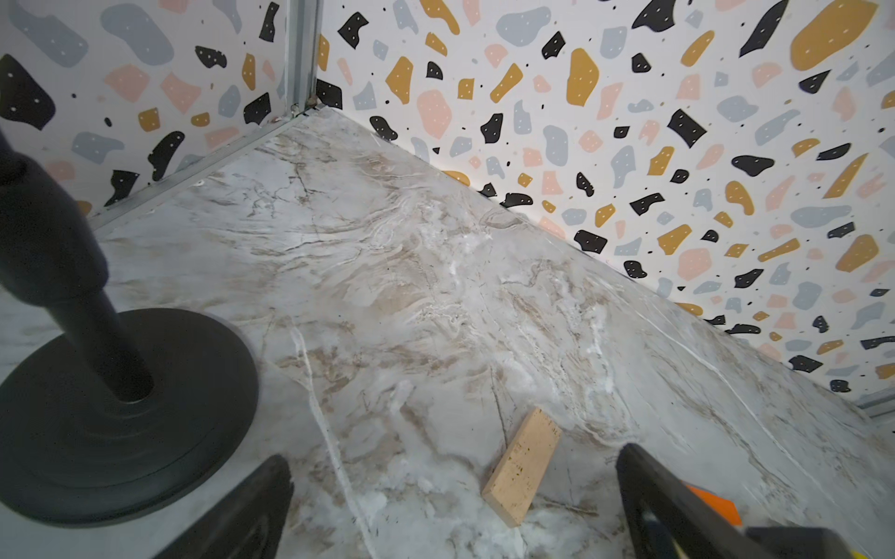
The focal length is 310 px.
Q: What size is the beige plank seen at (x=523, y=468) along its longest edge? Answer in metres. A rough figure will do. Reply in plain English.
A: Maybe 0.09 metres.
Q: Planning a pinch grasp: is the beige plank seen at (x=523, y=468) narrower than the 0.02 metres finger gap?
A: no
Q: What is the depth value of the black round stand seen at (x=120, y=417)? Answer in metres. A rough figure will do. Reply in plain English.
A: It's 0.16 metres away.
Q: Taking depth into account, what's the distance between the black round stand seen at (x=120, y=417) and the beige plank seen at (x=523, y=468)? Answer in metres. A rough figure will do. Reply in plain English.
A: ~0.25 metres
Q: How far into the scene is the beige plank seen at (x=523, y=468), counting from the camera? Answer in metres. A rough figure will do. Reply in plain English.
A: The depth is 0.24 metres.
